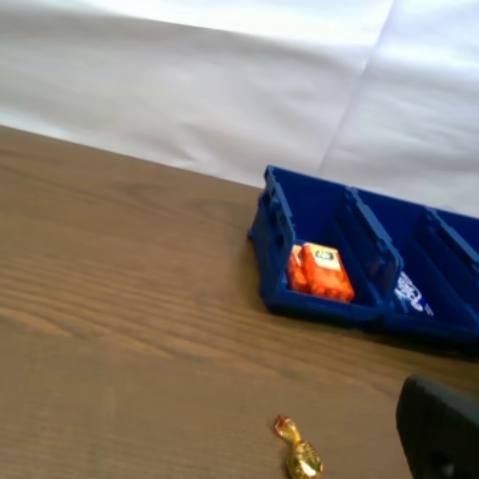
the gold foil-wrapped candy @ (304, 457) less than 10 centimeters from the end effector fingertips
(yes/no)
no
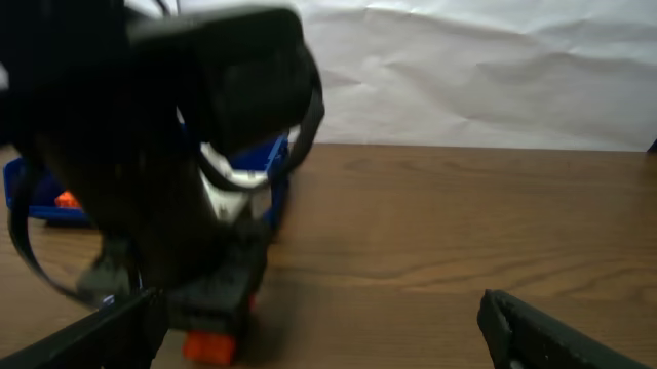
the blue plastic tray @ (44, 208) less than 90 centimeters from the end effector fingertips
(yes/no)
yes
